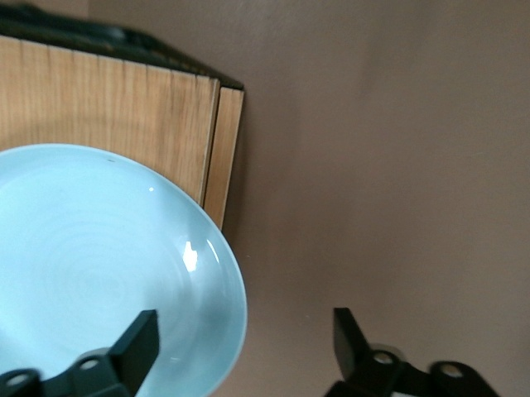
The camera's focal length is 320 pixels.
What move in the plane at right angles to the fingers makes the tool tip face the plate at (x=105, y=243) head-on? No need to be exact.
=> Left: 74 mm; up: 36 mm
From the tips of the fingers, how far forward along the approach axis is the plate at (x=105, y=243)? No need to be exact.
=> Approx. 8 mm
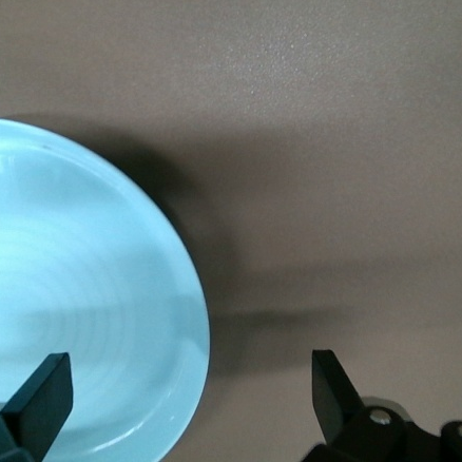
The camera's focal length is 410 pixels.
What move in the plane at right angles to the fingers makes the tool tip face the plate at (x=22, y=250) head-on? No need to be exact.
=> Left: 78 mm; up: 39 mm
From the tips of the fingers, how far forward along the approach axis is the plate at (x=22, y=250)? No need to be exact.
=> Approx. 27 mm
